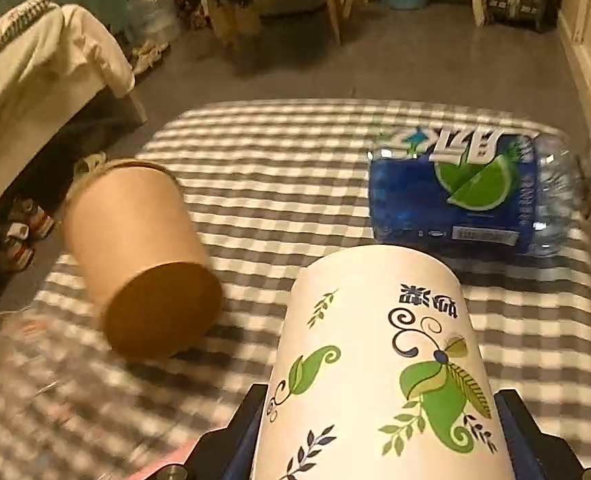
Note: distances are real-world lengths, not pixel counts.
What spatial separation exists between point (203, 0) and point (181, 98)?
482 millimetres

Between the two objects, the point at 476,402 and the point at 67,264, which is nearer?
the point at 476,402

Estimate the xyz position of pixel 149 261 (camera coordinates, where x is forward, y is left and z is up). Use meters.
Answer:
(0.190, 0.069, -0.009)

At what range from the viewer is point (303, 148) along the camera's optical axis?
13.52 inches

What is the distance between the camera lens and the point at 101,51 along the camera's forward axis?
1.30m

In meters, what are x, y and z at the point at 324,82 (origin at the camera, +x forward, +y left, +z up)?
(1.541, -0.090, 0.607)

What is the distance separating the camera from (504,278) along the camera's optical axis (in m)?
0.22

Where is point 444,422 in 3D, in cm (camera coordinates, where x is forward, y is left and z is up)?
(7.2, -2.8, -3.5)

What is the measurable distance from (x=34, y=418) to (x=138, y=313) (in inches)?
5.12

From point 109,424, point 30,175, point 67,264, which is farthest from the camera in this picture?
point 30,175

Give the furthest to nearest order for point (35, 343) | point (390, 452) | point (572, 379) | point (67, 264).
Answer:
point (67, 264)
point (35, 343)
point (572, 379)
point (390, 452)

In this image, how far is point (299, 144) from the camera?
349mm

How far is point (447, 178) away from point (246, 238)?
141mm

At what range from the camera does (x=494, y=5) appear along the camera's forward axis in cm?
168.7

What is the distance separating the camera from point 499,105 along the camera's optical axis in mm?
1250

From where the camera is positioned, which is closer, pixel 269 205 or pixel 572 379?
pixel 572 379

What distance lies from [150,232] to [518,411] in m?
0.18

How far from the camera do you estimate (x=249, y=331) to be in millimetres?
234

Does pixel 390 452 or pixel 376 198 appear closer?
pixel 390 452

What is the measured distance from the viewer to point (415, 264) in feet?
0.38

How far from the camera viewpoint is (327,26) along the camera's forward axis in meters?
1.99

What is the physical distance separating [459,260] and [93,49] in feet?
4.95

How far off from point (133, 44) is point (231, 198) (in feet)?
8.65
